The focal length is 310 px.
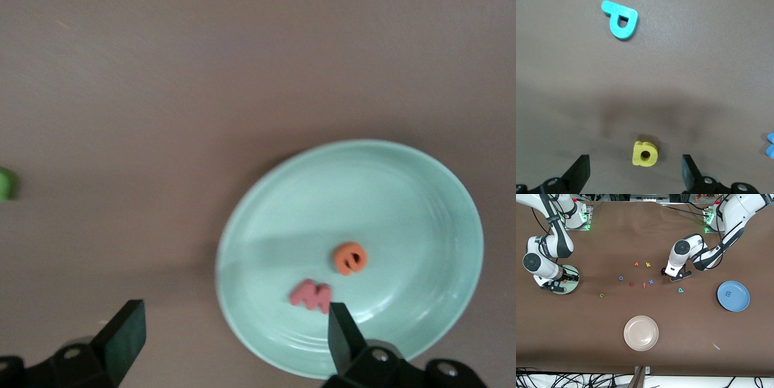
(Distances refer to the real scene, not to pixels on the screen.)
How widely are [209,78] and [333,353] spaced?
17.9cm

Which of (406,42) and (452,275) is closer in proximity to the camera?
(406,42)

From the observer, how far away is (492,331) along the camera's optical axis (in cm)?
28.5

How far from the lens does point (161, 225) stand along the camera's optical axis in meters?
0.24

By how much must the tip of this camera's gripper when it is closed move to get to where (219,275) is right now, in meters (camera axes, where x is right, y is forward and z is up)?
(-0.019, 0.064, 0.001)

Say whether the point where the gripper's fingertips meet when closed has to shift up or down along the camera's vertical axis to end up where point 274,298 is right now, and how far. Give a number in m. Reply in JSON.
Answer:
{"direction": "down", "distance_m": 0.025}

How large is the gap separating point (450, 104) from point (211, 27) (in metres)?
0.18

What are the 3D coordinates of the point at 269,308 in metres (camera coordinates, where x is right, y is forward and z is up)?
(0.007, 0.256, -0.093)

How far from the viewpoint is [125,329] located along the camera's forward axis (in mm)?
128

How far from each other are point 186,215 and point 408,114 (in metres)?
0.18

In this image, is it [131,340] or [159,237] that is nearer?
[131,340]

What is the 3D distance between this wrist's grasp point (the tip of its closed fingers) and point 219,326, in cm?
12.0

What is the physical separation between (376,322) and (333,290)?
0.168 ft

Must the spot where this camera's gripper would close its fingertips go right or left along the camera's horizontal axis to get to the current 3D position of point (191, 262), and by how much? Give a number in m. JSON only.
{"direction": "left", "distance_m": 0.044}

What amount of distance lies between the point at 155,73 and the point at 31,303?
21.1cm

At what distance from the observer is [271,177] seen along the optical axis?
0.693 feet

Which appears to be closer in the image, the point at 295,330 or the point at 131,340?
the point at 131,340

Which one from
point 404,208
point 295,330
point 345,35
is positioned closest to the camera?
point 345,35

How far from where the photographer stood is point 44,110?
0.691ft

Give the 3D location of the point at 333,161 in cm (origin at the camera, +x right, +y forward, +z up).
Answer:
(5.2, 22.2, 2.4)

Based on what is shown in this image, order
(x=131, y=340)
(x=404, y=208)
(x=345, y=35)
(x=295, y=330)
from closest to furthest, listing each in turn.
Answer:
1. (x=131, y=340)
2. (x=345, y=35)
3. (x=404, y=208)
4. (x=295, y=330)

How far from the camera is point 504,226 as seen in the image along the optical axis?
0.26 m

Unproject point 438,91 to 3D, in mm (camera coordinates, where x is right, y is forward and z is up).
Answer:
(128, 222, 74)

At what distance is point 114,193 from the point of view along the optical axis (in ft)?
0.75

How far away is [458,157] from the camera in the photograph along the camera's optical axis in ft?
0.78

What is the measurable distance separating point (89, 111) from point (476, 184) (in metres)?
0.29

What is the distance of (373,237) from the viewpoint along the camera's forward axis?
0.25 meters
